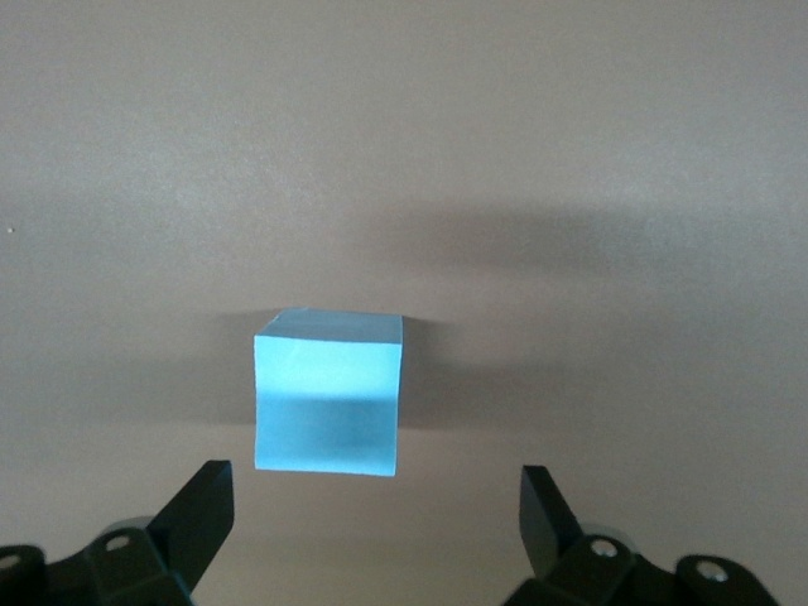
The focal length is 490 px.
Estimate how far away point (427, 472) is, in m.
0.272
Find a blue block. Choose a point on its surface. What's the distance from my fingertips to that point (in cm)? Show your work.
Where the fingertips would meet: pixel (377, 493), depth ≈ 16.4 cm
Blue block: pixel (326, 365), depth ≈ 19.4 cm
Forward = object depth − fingertip depth = 19.4 − 16.4 = 3.0 cm
Right of the fingertips ≈ -2.2 cm
Down from the fingertips ≈ -4.0 cm
Total distance = √(forward² + right² + down²) = √(3.0² + (-2.2)² + (-4.0)²) = 5.5 cm
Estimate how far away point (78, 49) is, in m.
0.229
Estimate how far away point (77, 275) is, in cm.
24.7
